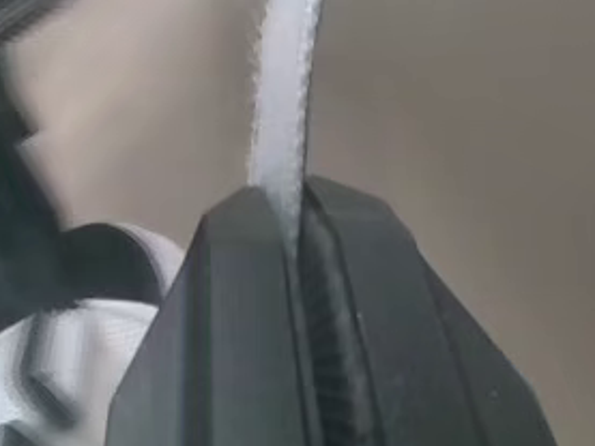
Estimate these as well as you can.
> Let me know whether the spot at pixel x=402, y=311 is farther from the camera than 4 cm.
Yes.
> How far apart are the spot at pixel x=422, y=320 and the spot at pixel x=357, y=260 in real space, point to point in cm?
Approx. 0.8 cm.
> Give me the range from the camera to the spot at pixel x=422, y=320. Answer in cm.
Approx. 7.0 cm.
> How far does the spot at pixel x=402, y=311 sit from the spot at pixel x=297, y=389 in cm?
Approx. 1.2 cm.
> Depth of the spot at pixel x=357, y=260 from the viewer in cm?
Approx. 7.3 cm.
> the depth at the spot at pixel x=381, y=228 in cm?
Approx. 7.8 cm.
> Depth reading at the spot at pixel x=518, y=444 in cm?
Approx. 6.4 cm.
